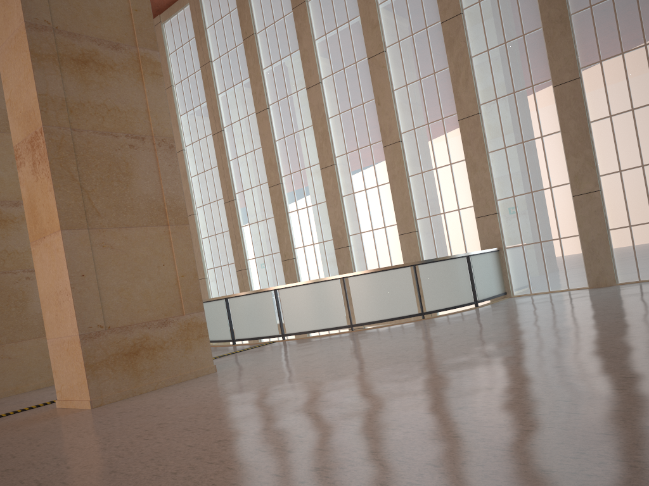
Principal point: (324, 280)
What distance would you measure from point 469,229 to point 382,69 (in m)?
7.10

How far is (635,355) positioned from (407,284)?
981cm

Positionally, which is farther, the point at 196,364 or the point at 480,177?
the point at 480,177

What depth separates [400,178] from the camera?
21.6 meters

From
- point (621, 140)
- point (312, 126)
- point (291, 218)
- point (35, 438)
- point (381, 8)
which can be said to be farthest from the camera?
point (291, 218)

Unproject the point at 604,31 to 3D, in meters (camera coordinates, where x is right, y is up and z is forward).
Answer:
(8.33, 7.39, 16.67)

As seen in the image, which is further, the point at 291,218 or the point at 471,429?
the point at 291,218

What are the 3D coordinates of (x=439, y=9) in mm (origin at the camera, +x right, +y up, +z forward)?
(4060, 9540, 19793)

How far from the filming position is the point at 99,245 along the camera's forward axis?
11458 mm

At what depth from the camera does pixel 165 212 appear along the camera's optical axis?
12756mm

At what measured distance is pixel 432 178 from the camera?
20864 millimetres

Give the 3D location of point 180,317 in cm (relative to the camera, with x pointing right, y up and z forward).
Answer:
(-324, -85, 1265)

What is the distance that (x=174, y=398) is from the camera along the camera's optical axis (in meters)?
10.4

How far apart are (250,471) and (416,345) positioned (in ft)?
22.9

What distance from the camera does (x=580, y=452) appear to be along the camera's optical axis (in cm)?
433

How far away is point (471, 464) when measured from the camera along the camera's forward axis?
177 inches

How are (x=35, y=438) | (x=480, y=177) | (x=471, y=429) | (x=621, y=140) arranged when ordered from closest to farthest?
(x=471, y=429), (x=35, y=438), (x=621, y=140), (x=480, y=177)

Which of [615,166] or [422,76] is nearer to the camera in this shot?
[615,166]

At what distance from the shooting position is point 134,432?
797 centimetres

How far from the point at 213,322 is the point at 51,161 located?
1048 cm

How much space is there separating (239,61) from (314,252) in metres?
10.00

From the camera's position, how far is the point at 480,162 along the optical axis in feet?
63.8

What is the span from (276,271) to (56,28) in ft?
53.6
